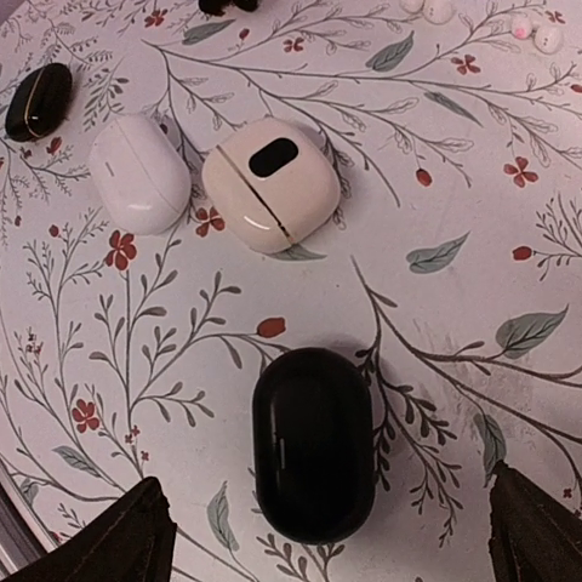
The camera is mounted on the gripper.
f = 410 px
How far left or right of the fingertips is the cream charging case located at (272, 187)? Answer in a sentence.

Lining my fingers up with the cream charging case located at (272, 187) takes a sideways move of 1.9 cm left.

Find the depth of the cream charging case located at (272, 187). Answer in a sentence.

Measured from the camera, the cream charging case located at (272, 187) is 14.2 cm away.

